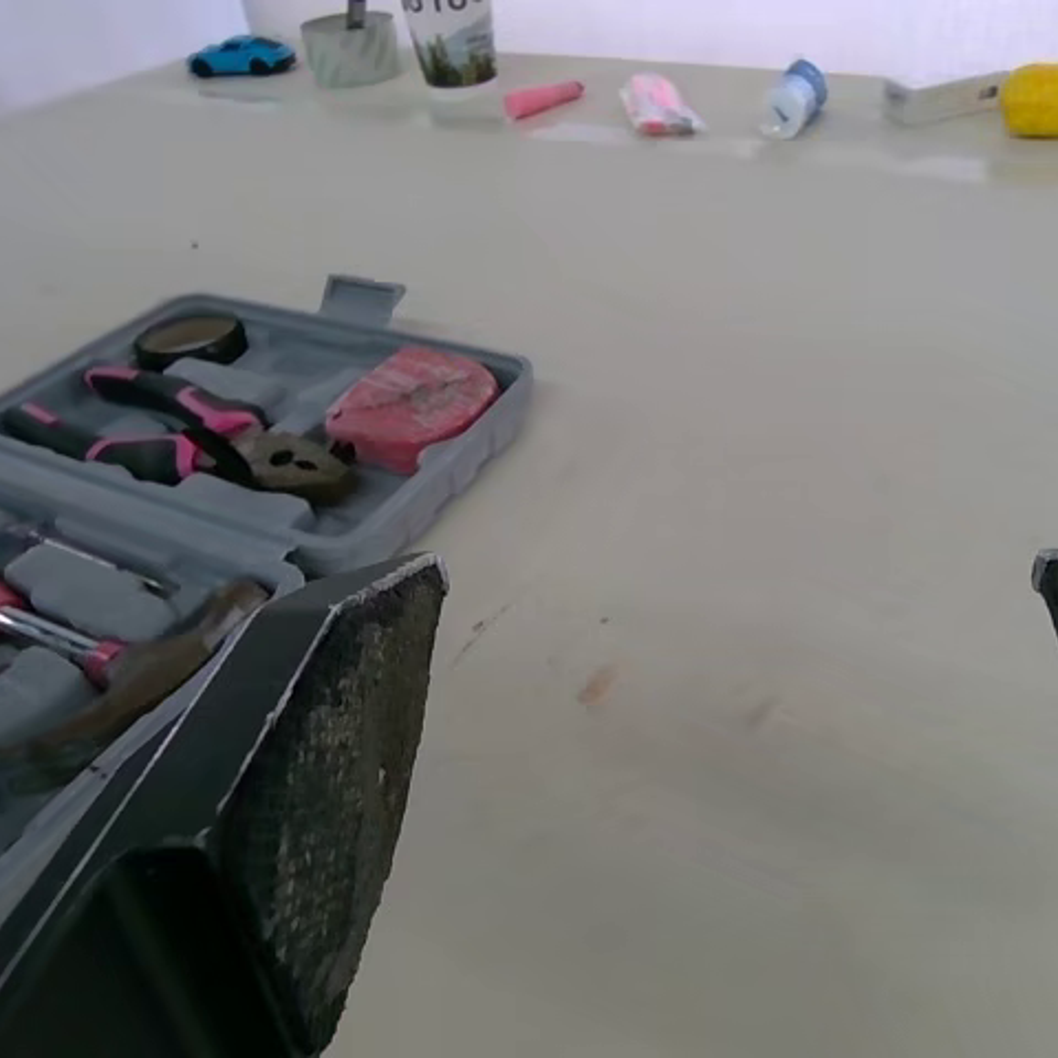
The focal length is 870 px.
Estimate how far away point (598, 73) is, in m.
0.702
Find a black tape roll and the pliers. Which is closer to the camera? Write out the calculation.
Black tape roll: pixel (212, 336), depth ≈ 36.3 cm
Pliers: pixel (228, 441), depth ≈ 30.2 cm
Depths: 30.2 < 36.3
Closer to the camera: pliers
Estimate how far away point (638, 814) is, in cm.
20.8
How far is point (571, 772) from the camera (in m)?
0.218
